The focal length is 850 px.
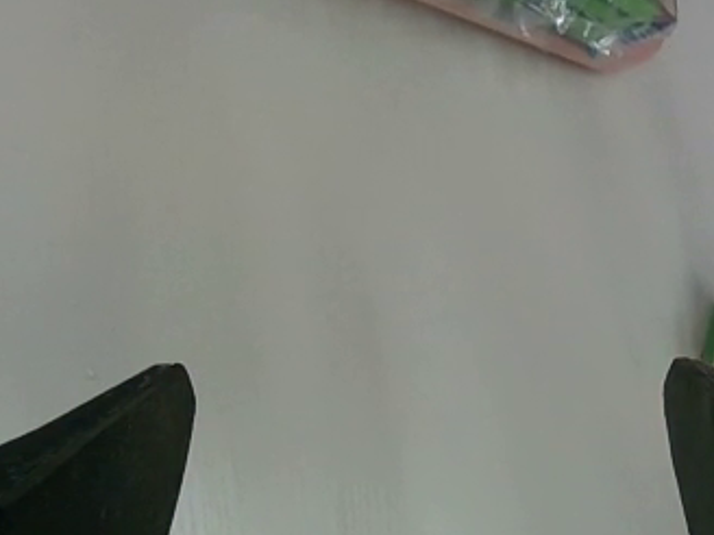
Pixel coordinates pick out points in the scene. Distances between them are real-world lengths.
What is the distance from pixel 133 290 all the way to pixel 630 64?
1.313 ft

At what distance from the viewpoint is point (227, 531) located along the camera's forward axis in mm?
337

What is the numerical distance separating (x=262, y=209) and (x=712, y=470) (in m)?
0.286

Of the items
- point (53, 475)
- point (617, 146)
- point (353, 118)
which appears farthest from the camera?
point (617, 146)

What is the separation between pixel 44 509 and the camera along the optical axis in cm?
9.6

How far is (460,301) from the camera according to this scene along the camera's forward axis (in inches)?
17.54

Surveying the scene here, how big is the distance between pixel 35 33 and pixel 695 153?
488 millimetres

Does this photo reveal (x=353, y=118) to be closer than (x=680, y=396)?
No

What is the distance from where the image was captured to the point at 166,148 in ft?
1.188

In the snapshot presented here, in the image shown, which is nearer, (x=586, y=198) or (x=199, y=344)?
(x=199, y=344)

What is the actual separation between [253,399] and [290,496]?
44 millimetres

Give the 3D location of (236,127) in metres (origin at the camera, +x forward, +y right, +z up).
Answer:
(0.386, -0.053, 0.063)

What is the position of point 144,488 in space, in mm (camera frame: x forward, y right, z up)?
(128, -31, -33)

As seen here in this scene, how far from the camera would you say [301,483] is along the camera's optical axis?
36.2 cm

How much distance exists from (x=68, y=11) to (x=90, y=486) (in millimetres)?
286

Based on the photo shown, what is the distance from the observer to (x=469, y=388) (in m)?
0.435

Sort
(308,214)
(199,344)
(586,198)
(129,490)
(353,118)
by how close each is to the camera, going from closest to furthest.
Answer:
1. (129,490)
2. (199,344)
3. (308,214)
4. (353,118)
5. (586,198)

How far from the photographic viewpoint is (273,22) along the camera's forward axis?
1.358ft

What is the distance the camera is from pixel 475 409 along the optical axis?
434 millimetres

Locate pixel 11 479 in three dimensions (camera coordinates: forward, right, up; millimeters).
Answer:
(95, -38, -23)

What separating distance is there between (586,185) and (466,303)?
148 millimetres

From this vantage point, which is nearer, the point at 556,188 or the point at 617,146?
the point at 556,188

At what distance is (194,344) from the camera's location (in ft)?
1.142
